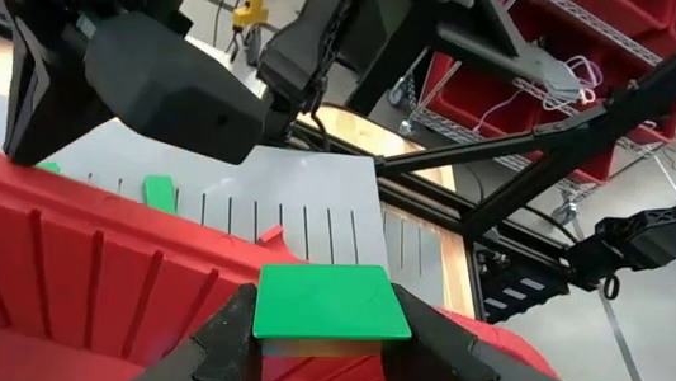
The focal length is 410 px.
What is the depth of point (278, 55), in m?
0.479
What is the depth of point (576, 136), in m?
0.505
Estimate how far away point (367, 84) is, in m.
1.195
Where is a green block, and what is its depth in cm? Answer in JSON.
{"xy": [327, 313], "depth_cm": 8.7}
